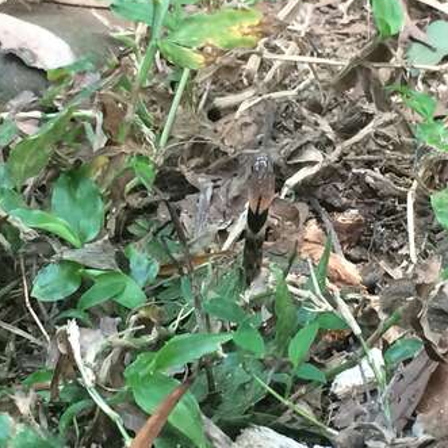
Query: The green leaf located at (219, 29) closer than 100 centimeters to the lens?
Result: Yes
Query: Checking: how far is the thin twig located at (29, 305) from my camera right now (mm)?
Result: 656
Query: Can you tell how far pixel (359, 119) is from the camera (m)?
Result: 0.799
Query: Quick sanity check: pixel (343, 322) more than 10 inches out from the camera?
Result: Yes
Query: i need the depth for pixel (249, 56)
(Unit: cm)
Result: 85.4
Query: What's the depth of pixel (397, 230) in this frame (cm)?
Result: 75.6
